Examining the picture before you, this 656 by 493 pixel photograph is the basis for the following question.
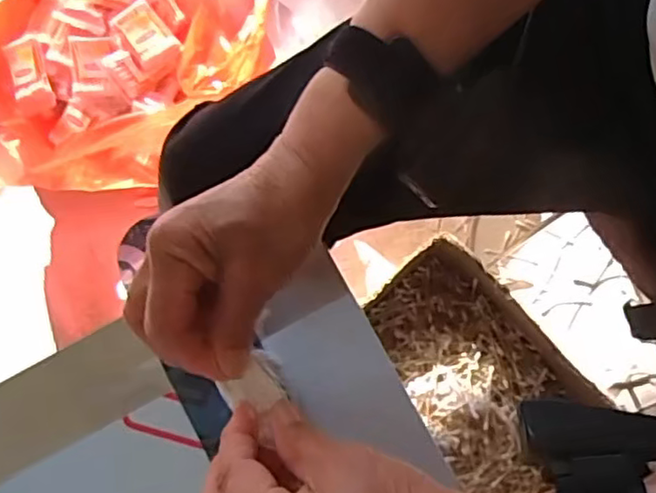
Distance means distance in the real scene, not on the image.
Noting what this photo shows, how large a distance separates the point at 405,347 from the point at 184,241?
53.0 centimetres

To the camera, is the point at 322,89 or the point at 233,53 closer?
the point at 322,89

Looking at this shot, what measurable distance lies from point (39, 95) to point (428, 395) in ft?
2.056

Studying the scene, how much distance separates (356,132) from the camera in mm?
294

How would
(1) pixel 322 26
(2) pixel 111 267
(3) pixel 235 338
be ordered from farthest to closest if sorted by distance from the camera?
(2) pixel 111 267, (1) pixel 322 26, (3) pixel 235 338

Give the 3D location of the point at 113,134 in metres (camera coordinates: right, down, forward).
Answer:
(-0.249, -0.130, 0.767)

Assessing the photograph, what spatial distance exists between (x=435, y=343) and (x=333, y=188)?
489 mm

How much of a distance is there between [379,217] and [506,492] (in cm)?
49.1

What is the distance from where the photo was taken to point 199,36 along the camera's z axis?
0.787 m

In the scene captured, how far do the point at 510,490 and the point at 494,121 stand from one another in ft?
1.792

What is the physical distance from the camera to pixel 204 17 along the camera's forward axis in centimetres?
77.7

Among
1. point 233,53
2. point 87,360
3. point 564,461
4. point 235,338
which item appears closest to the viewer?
point 564,461

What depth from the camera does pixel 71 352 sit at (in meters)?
0.402

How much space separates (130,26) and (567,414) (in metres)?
0.733

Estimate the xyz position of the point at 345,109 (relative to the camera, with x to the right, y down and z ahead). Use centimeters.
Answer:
(0.8, -6.2, 28.8)

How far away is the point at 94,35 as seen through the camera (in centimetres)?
84.5

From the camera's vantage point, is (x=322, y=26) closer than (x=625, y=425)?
No

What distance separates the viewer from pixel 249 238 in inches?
11.45

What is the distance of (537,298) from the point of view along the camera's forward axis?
0.835 m

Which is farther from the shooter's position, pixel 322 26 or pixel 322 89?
pixel 322 26

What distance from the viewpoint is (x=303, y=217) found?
297 millimetres

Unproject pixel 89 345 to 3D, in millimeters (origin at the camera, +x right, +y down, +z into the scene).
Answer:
(-146, 61, 402)

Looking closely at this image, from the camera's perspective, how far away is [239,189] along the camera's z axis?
0.295 meters
